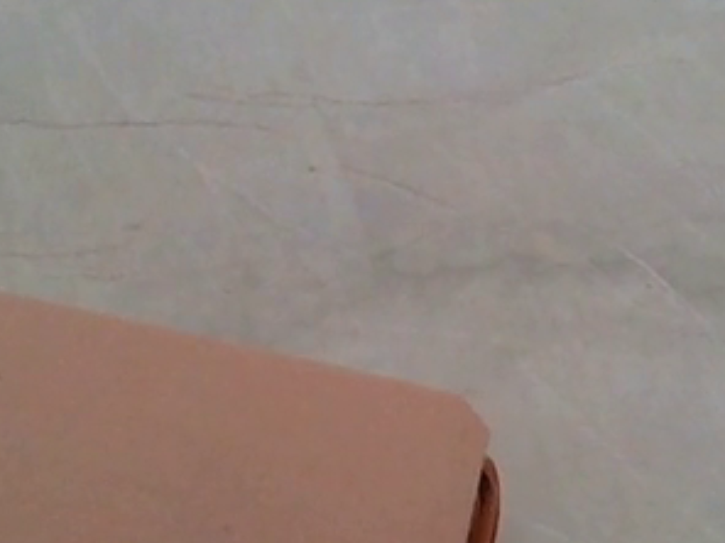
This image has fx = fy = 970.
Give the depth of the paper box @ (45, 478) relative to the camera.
Roughly 0.087 m

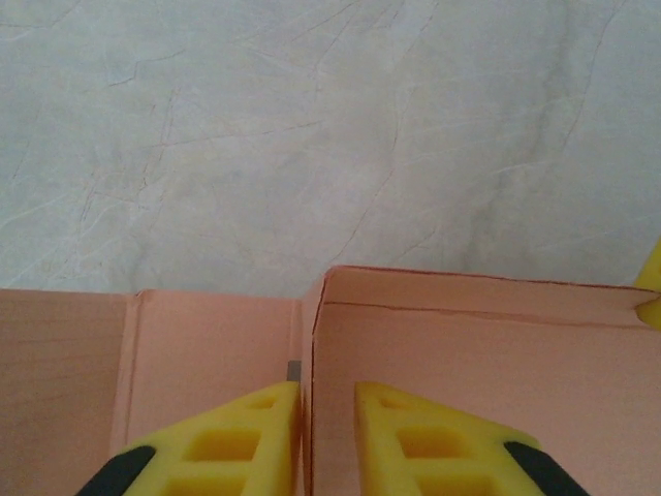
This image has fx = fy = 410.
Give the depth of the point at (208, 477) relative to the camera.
Roughly 0.057 m

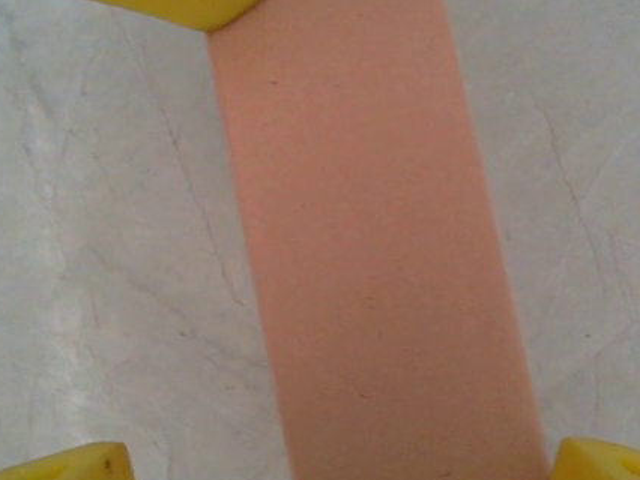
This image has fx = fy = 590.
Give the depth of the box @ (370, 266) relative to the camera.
Roughly 0.098 m

